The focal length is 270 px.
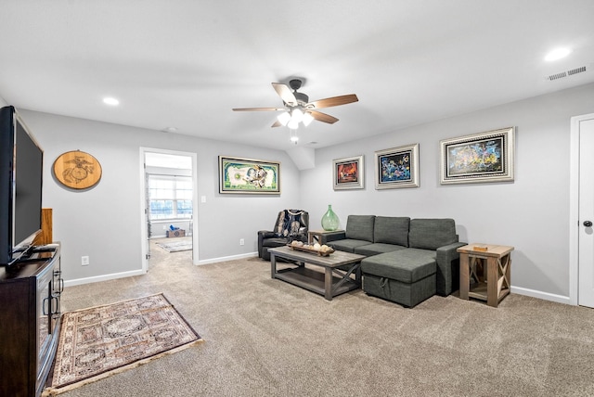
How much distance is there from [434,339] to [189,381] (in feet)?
6.11

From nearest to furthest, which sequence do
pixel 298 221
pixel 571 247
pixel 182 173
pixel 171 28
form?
pixel 171 28 < pixel 571 247 < pixel 298 221 < pixel 182 173

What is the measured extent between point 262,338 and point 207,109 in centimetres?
274

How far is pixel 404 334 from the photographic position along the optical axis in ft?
7.34

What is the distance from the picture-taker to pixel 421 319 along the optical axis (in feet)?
8.26

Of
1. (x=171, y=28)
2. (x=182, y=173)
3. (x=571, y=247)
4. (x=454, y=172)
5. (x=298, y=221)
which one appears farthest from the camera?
(x=182, y=173)

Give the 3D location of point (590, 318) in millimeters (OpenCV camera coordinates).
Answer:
(2758, 1128, 2492)

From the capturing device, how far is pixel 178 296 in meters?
3.20

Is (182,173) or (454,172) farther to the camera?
(182,173)

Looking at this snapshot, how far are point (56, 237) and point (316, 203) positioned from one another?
4.37m

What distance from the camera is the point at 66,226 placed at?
3.59m

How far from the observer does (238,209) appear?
17.3ft

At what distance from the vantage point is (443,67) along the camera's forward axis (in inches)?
94.1

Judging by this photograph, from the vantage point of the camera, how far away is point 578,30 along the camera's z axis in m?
1.87

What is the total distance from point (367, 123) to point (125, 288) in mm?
4122

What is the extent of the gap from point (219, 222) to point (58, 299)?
2.90 meters

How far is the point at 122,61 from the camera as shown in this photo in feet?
7.31

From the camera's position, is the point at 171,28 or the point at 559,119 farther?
the point at 559,119

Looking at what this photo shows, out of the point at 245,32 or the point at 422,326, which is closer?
the point at 245,32

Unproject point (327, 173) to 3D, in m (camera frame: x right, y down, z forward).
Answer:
(0.65, -0.53, 5.69)

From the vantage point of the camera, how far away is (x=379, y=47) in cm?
208

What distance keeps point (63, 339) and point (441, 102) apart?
4470 mm

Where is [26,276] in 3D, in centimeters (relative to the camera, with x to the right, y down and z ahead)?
(-139, 40, 136)
